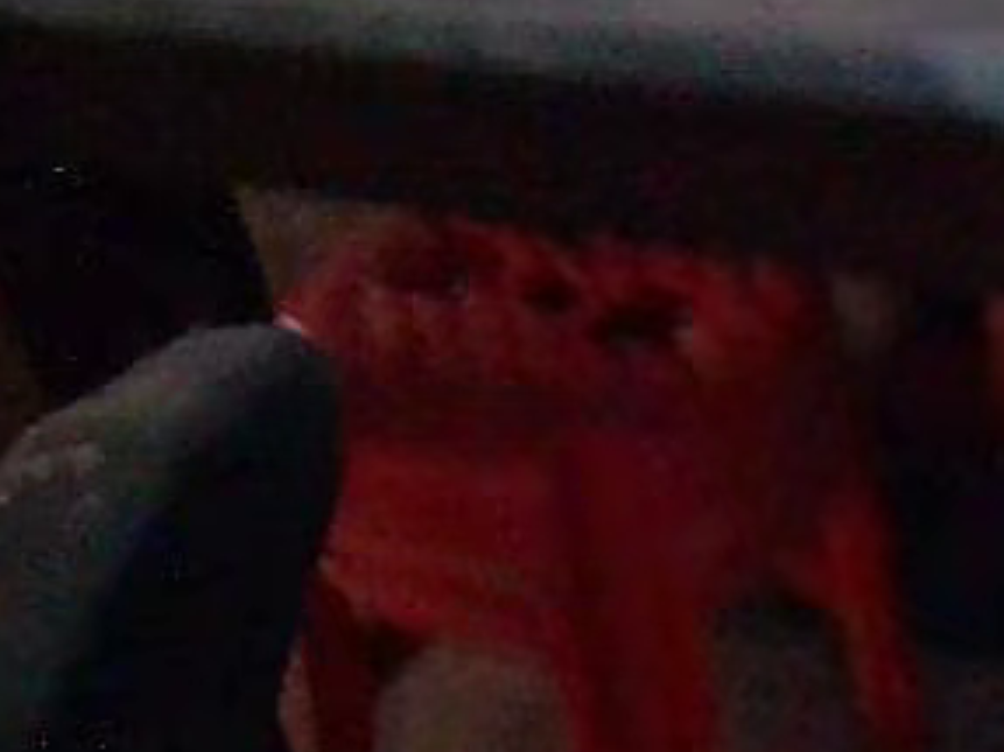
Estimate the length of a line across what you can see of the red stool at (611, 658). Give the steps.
True size ≈ 34.0 cm
Opposite edges: (309, 679), (899, 639)
Apparent size = √((899 - 309)² + (679 - 639)²) = 591 px
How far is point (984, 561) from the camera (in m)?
0.943
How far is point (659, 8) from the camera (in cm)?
36.8
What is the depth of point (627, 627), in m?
0.608
